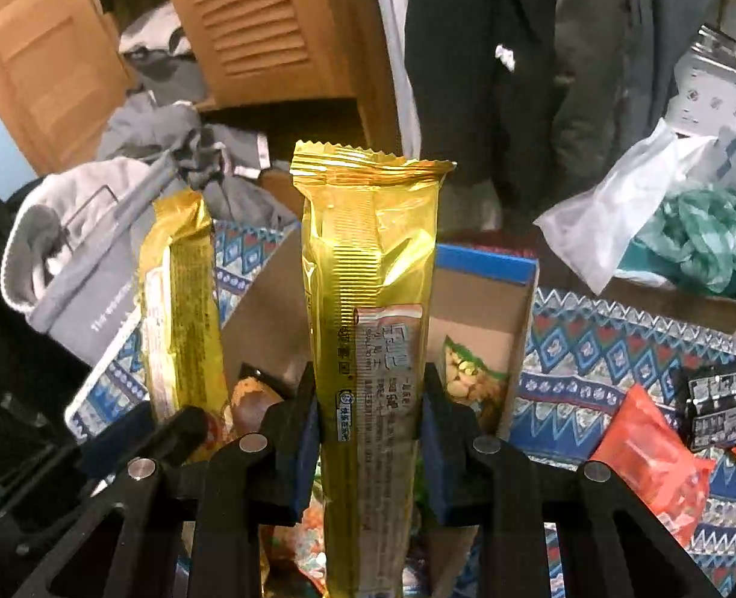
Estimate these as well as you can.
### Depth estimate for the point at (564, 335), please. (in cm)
32.4 cm.

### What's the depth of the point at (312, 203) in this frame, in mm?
93 mm.

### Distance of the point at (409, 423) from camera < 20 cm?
Yes.

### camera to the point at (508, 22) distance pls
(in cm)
36.5 cm.

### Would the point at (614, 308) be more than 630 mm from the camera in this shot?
No.

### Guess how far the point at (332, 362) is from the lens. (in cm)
9.6 cm.

